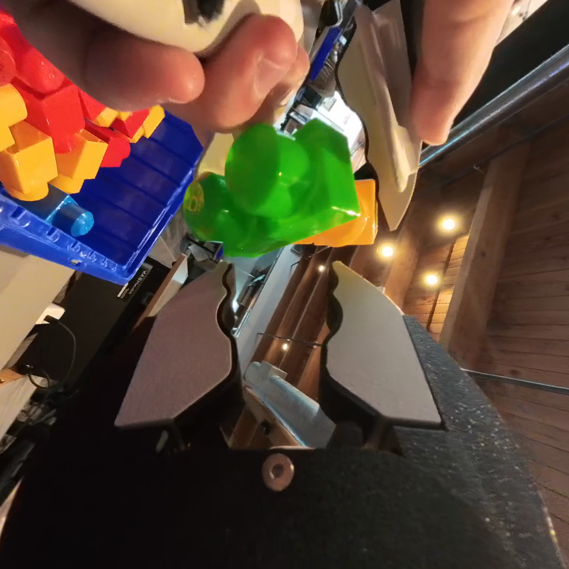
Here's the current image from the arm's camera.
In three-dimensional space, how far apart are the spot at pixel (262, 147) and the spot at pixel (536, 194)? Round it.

4.0 m

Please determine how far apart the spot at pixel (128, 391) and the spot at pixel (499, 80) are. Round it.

4.6 m

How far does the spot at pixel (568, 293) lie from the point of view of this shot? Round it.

2.2 m

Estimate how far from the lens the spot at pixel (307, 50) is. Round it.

0.1 m

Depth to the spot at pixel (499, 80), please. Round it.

3.1 m

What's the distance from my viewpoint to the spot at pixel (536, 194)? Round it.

2.9 m

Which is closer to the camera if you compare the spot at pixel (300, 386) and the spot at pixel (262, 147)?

The spot at pixel (262, 147)

